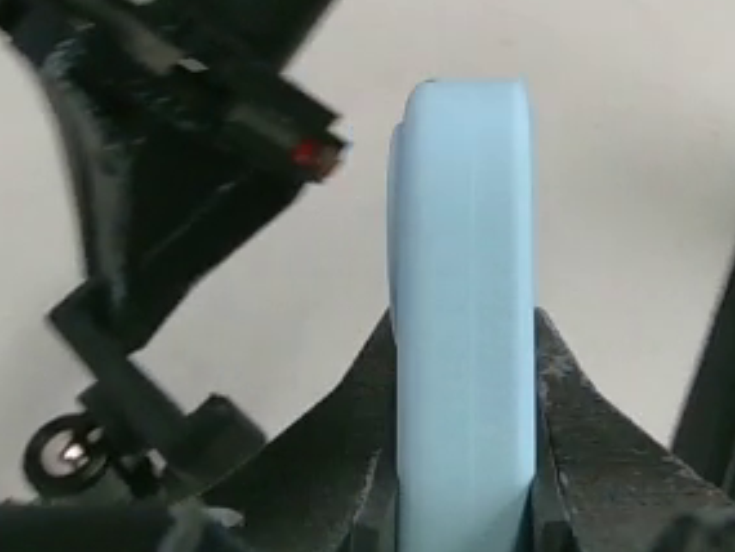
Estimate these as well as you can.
Query: From the camera, how far is the surface at column 272, row 261?
Result: Estimated at 21.7 in.
Query: From the camera's point of view, is the surface at column 112, row 42 more than 4 in away?
Result: yes
Query: 10 in — is the surface at column 625, row 313 closer than that to the camera?
Result: no
Query: From the camera, how far is the surface at column 519, row 341?
Result: The depth is 3.5 in.
Query: Is the camera more than 5 in away from the surface at column 88, row 478?
Result: yes
Query: Guess how far the surface at column 695, row 63 is from the lens.
Result: About 25.5 in from the camera.
